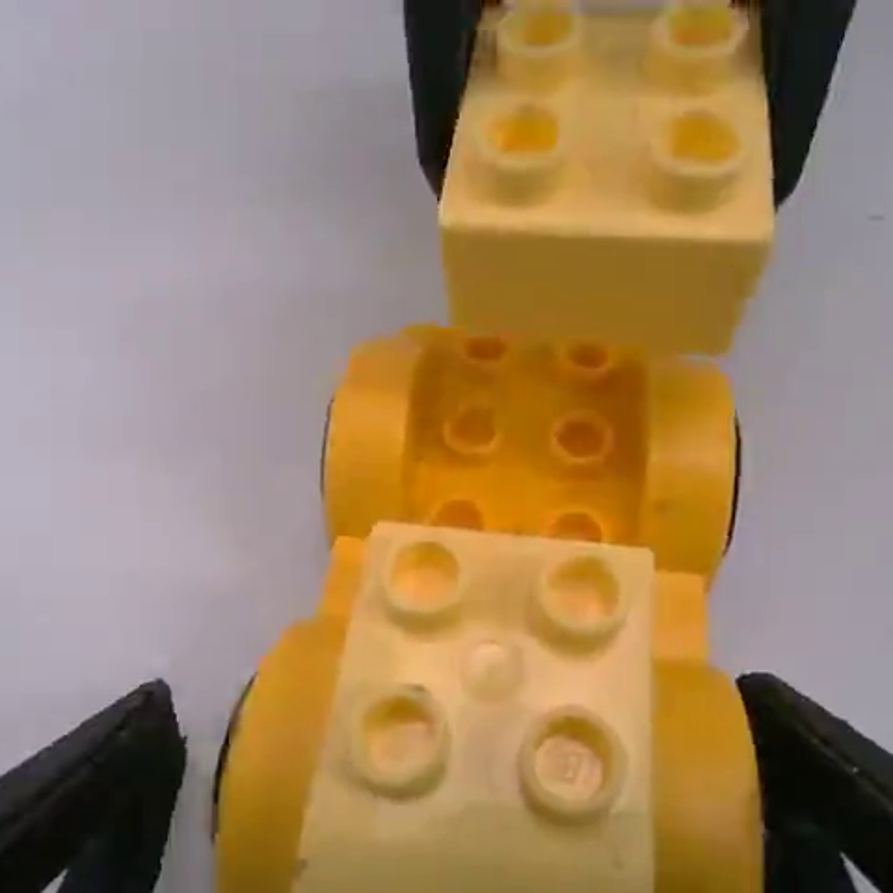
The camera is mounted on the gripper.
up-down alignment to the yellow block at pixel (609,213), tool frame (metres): up by 0.063
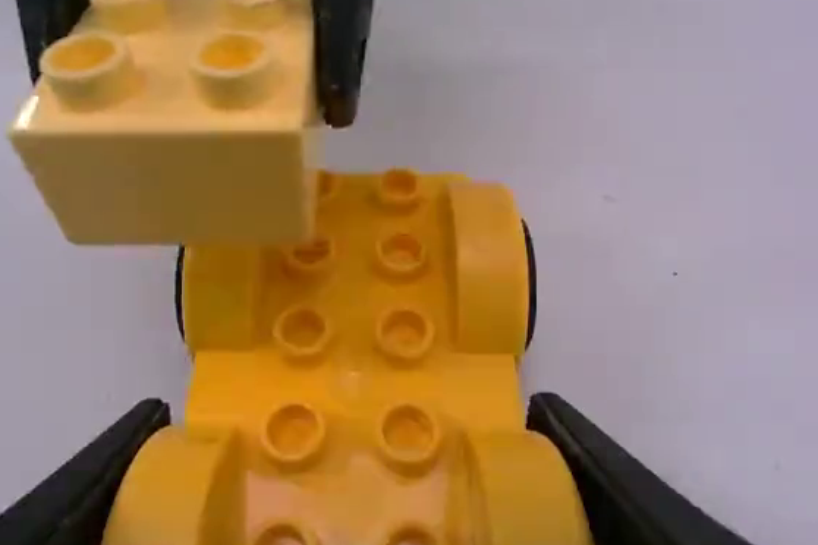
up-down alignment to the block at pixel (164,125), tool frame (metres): up by 0.055
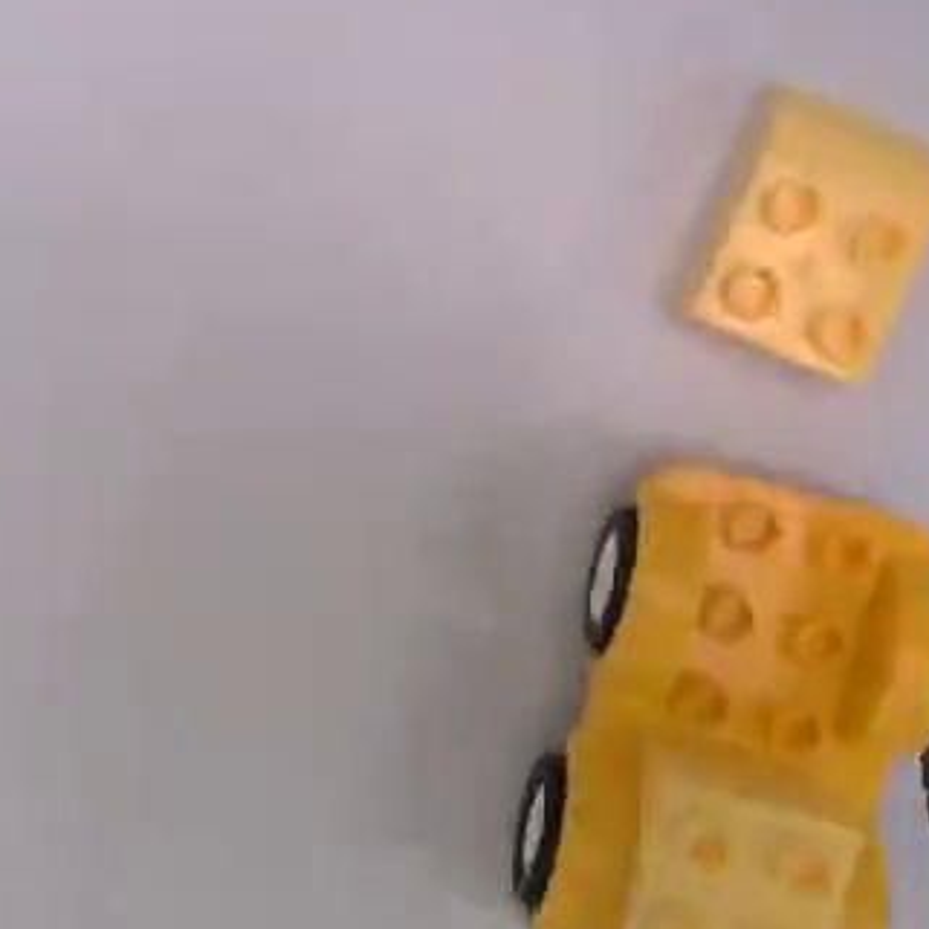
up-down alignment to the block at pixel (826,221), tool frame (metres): up by 0.007
